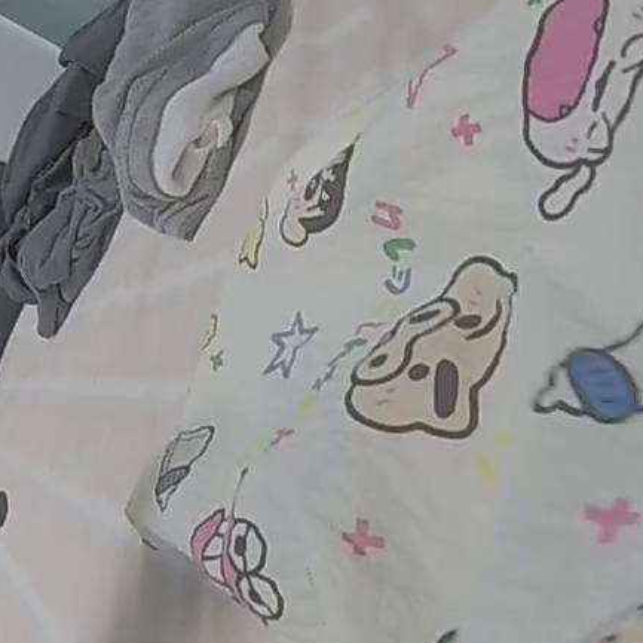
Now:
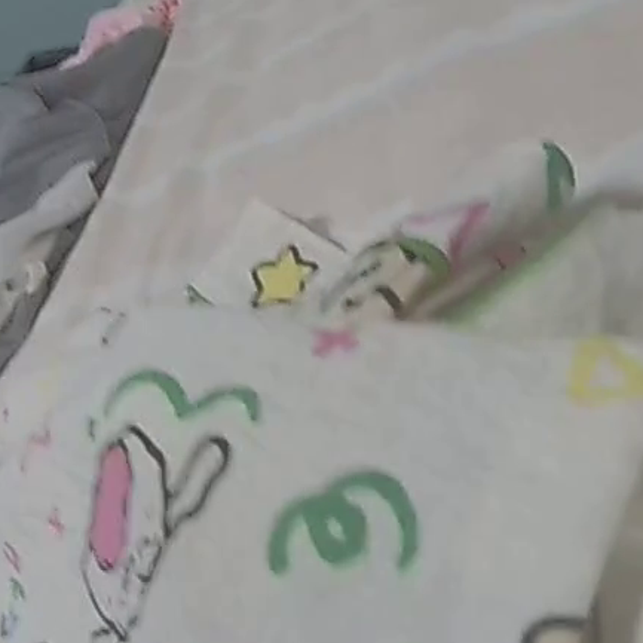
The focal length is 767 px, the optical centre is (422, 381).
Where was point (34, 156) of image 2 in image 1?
[202, 26]
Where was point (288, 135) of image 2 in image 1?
out of view
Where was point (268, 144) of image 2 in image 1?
out of view
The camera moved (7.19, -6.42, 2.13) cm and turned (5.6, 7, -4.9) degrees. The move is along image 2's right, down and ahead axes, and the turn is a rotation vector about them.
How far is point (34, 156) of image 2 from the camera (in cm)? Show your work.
Match in image 1: (202, 26)
Lens distortion: too large to triangulate
Depth ≈ 49.7 cm
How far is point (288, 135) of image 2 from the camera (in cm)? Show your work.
Match in image 1: out of view, so can't triangulate
Depth ≈ 31.5 cm
